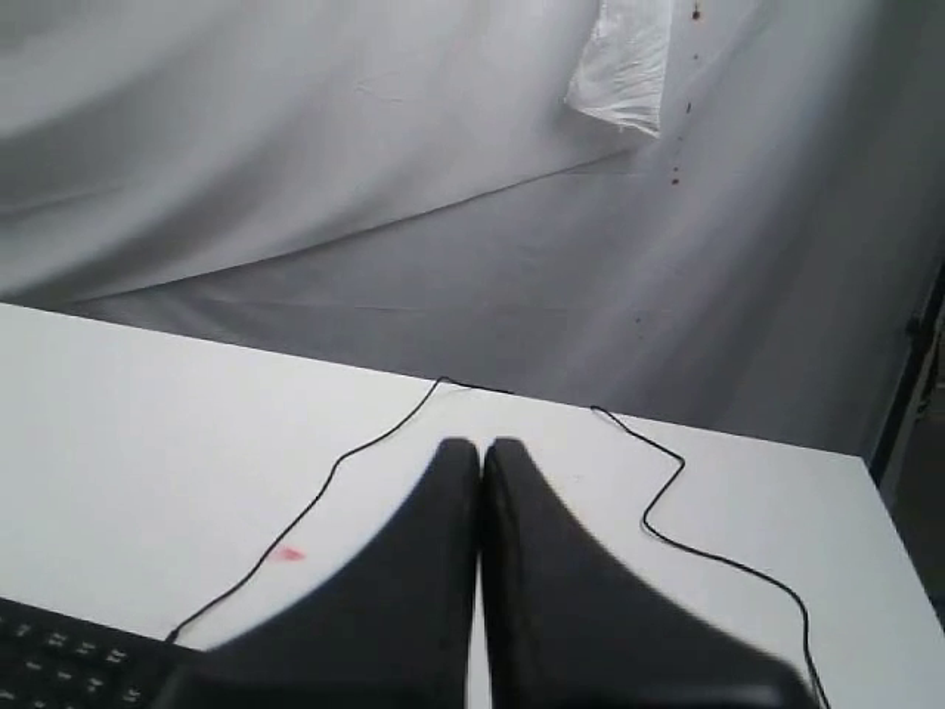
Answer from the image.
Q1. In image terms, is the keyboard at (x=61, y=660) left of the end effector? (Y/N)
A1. Y

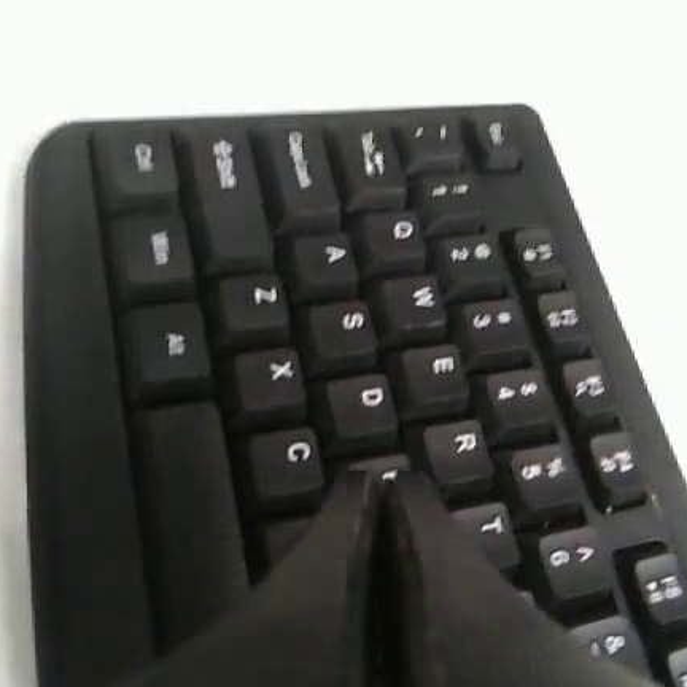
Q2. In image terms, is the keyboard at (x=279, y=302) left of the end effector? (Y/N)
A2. Y

